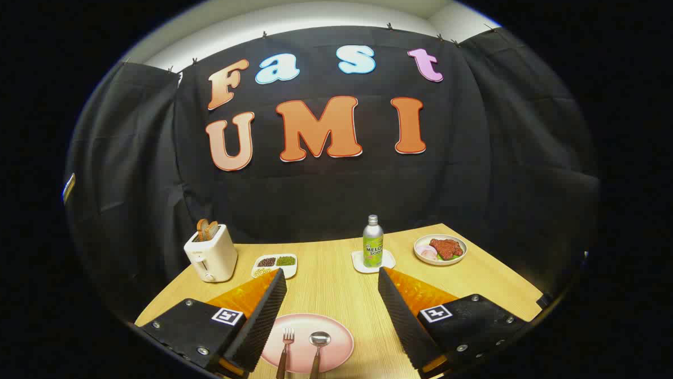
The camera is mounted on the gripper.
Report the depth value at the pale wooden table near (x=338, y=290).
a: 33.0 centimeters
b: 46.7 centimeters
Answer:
b
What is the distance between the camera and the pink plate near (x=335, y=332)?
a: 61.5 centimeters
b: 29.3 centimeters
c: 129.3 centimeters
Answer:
b
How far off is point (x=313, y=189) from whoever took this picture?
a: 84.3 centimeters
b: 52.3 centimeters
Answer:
a
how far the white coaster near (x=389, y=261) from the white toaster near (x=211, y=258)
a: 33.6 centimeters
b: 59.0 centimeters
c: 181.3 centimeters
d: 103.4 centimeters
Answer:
b
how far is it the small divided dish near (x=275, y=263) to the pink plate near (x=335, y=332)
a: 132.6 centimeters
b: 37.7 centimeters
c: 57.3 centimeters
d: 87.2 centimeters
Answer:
b
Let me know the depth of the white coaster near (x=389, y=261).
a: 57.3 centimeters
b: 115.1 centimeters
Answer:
a
